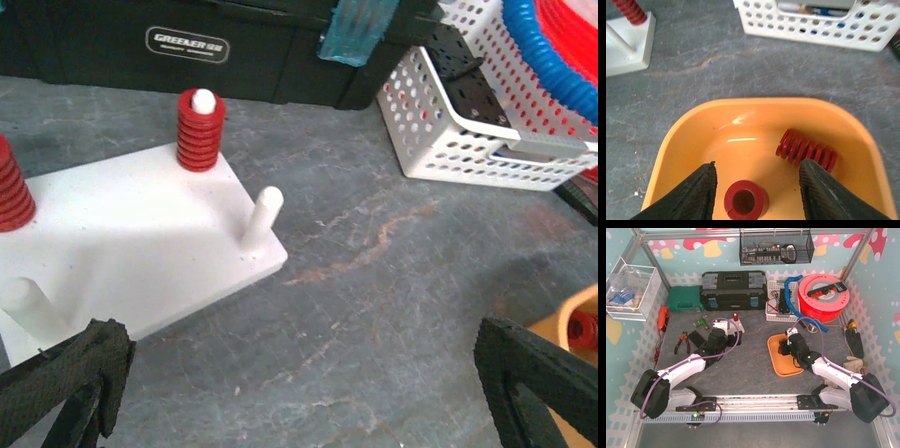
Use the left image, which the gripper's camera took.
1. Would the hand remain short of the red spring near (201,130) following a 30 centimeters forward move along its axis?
nope
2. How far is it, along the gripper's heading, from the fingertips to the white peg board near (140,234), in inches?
About 5.1 inches along the axis.
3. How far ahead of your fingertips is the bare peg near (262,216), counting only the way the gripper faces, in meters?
0.129 meters forward.
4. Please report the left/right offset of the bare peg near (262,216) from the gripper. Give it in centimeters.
2.8 centimeters left or so.
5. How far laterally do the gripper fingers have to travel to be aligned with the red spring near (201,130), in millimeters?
About 69 millimeters left, I think.
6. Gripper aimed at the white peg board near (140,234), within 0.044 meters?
nope
